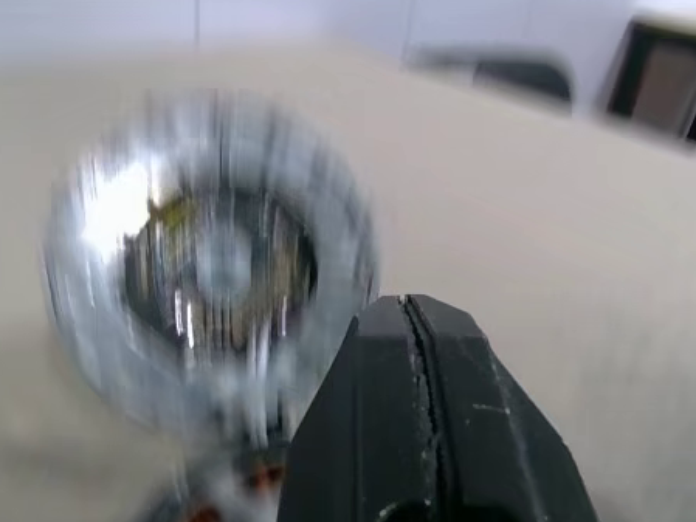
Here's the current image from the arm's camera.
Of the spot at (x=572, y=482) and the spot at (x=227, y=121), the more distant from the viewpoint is the spot at (x=227, y=121).
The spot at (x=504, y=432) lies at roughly 6 cm from the camera.
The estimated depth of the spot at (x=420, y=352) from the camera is 8 cm.
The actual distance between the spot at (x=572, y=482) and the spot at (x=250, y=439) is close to 11 cm.
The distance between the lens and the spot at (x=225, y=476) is 15 cm.
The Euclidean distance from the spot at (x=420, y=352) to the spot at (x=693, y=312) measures 26 cm.
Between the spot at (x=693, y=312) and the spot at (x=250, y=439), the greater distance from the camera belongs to the spot at (x=693, y=312).
